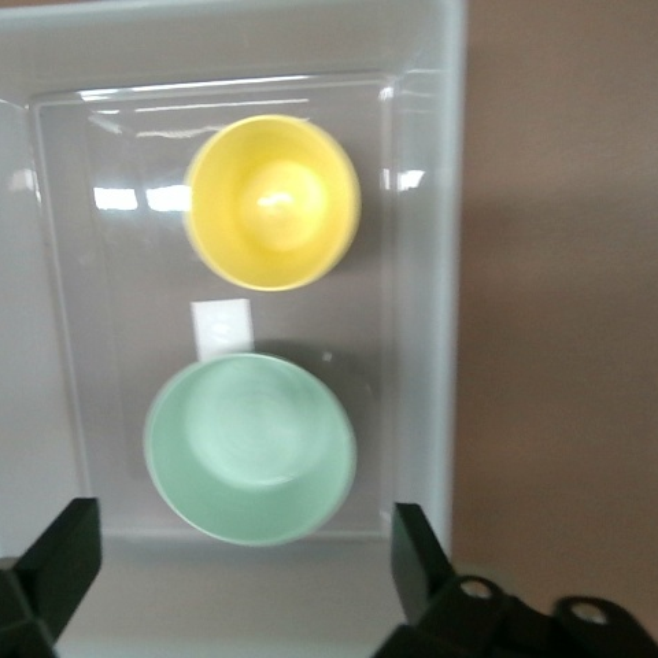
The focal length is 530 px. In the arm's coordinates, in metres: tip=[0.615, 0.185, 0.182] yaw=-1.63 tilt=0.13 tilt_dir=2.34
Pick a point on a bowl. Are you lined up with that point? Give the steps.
Bowl: pixel (272, 218)
Going straight down, the gripper lands at: (289, 379)
Error right in the image: about -0.008 m
Error up in the image: about 0.102 m
Image right, in the arm's axes = (cos(yaw), sin(yaw)) = (cos(-1.63), sin(-1.63)) = (-0.059, -0.998)
Image up, in the arm's axes = (-sin(yaw), cos(yaw)) = (0.998, -0.059)
Move = error right * image right + error up * image up = -0.008 * (-0.059, -0.998) + 0.102 * (0.998, -0.059) = (0.102, 0.002) m
Goal = tip + move = (0.615, 0.185) + (0.102, 0.002) = (0.717, 0.187) m
Distance to move = sqrt(0.102^2 + 0.002^2) = 0.102 m
Lined up (within 0.02 m)? 0.102 >= 0.02, so no
